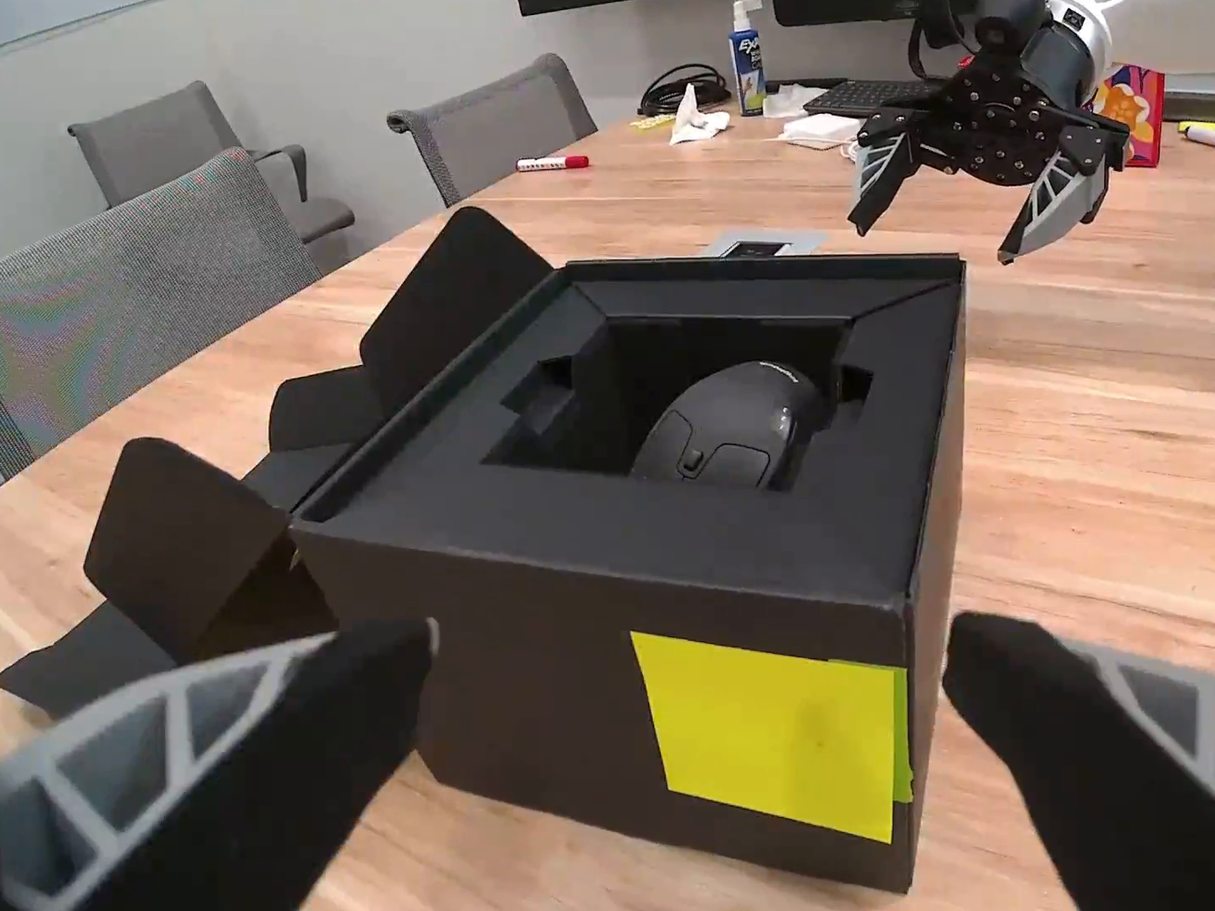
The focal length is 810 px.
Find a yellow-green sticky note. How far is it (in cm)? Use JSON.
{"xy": [786, 737], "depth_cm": 23.7}
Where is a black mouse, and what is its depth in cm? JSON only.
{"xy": [734, 425], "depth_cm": 32.7}
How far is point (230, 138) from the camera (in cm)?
237.3
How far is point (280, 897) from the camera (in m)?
0.07
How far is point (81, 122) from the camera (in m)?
2.08
